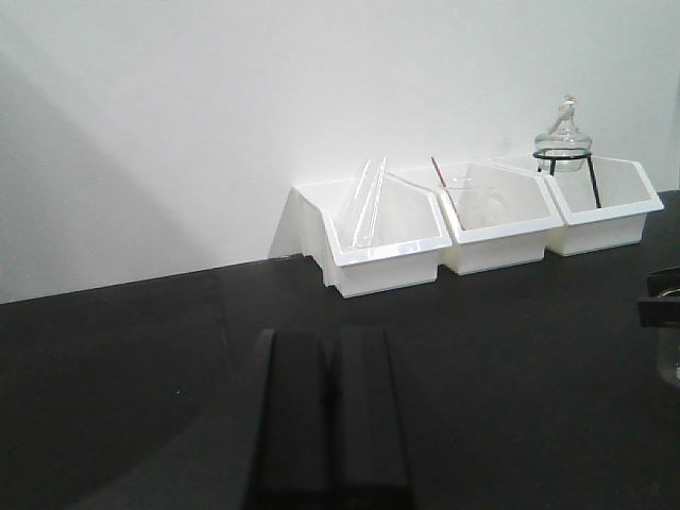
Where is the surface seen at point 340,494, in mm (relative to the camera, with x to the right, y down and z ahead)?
(2, 35, 71)

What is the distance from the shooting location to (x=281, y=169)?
798 mm

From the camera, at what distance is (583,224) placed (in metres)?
0.691

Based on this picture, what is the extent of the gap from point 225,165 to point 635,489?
61.9 centimetres

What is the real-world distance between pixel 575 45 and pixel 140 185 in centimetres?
73.1

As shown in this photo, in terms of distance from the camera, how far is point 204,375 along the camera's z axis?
0.506 meters

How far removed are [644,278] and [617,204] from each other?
0.174 meters

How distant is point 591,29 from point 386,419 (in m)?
0.976

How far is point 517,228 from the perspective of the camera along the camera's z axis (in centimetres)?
67.1

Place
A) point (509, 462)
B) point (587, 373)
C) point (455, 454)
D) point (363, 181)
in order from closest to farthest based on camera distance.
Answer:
point (455, 454)
point (509, 462)
point (587, 373)
point (363, 181)

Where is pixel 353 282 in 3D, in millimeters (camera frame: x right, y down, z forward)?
(30, 63, 643)

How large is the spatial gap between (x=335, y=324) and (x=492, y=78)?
1.679ft

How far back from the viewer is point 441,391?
44.7 cm

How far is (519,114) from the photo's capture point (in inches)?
34.85

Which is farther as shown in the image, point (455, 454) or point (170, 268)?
point (170, 268)

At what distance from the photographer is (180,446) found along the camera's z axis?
77mm

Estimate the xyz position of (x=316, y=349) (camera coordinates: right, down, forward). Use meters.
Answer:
(-0.002, 0.024, 0.105)

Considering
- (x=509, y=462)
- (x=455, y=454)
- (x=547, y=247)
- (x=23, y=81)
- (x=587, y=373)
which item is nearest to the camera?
(x=455, y=454)

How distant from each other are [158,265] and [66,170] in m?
0.181

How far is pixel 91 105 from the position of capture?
2.322 ft

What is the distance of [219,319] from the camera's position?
24.66 inches

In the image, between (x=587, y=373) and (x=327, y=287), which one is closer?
(x=587, y=373)

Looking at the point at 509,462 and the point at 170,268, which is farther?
the point at 170,268
